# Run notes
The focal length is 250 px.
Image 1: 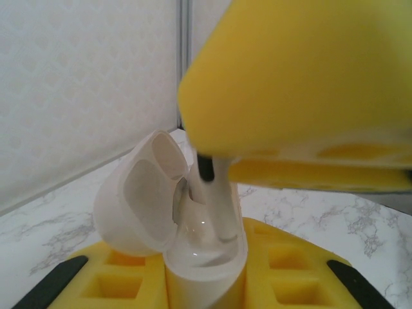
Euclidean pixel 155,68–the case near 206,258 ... 739 millimetres
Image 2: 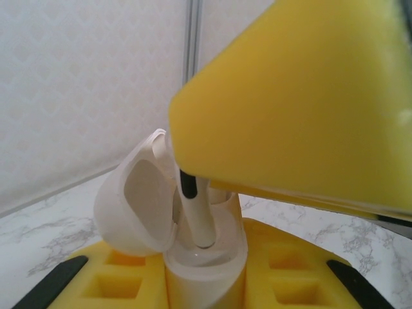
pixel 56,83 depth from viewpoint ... 517 millimetres
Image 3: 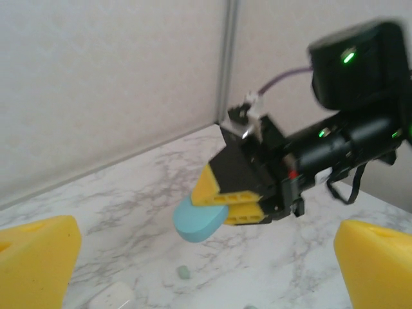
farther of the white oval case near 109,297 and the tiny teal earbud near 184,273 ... the tiny teal earbud
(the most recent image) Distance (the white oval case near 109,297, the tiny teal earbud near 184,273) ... 114 millimetres
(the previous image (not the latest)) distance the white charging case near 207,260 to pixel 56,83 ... 573 millimetres
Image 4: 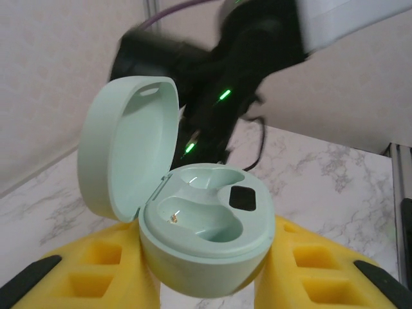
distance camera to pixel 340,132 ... 697 millimetres
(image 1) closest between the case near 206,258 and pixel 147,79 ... the case near 206,258
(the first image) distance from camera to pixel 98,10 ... 537 millimetres
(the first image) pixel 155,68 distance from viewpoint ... 732 millimetres
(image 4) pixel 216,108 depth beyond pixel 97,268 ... 169 millimetres
